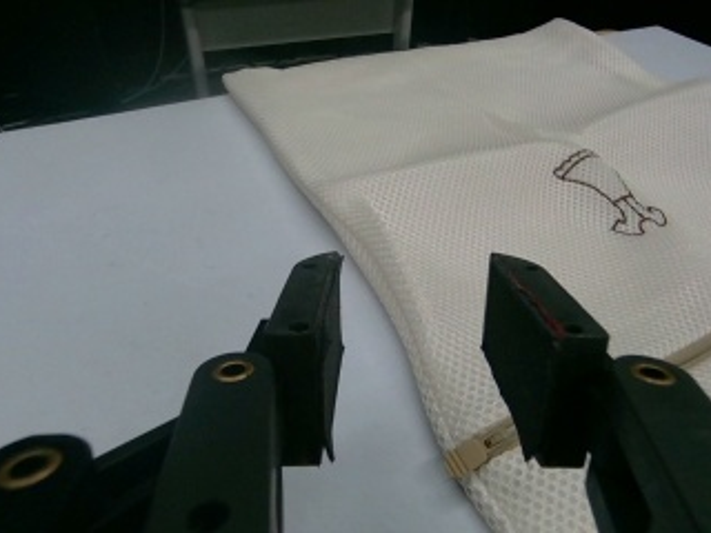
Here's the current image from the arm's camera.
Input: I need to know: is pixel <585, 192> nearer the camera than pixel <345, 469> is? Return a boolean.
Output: False
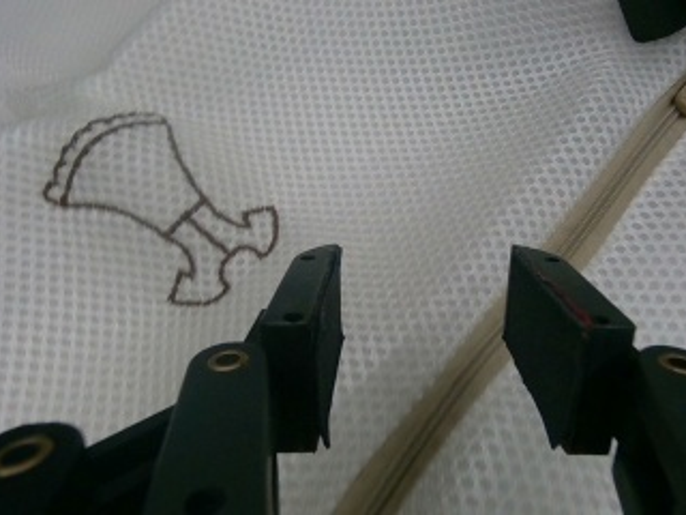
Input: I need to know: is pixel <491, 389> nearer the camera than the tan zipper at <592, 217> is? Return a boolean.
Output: True
